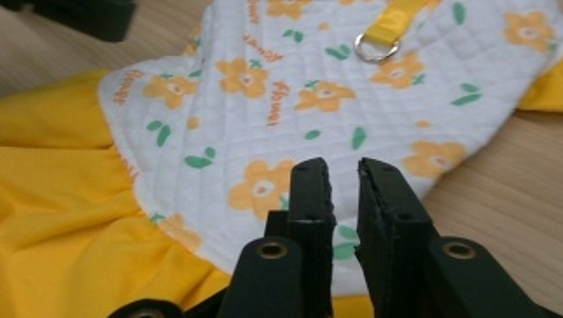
The distance from the dress at pixel x=289, y=88 to point x=478, y=62 is 0.098 m.
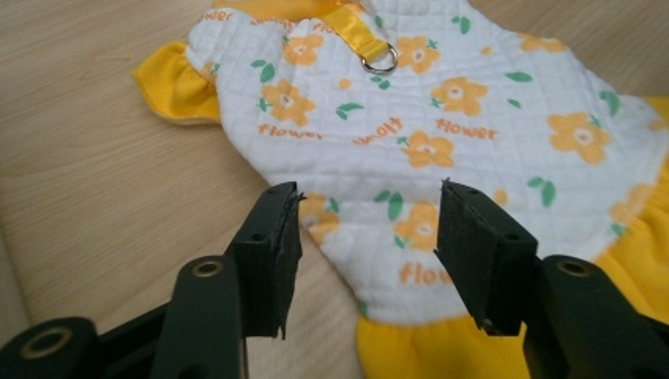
The distance from point x=325, y=310 to the dress at pixel x=442, y=119 is 0.113 m.
